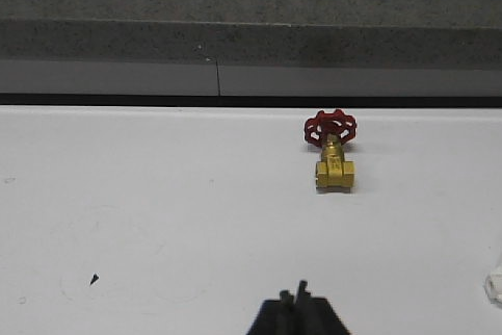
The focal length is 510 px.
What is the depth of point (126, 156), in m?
0.500
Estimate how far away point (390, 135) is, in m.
0.534
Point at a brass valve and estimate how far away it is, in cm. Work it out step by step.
Location: (328, 131)
Edge pixels: (328, 188), (330, 114)
Apparent span = √((330 − 328)² + (188 − 114)²) = 74 px
Physical span ≈ 7.3 cm
Distance from the camera = focal length × physical span ÷ apparent span = 510 × 7.3 ÷ 74 = 50.3 cm
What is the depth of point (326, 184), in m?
0.468
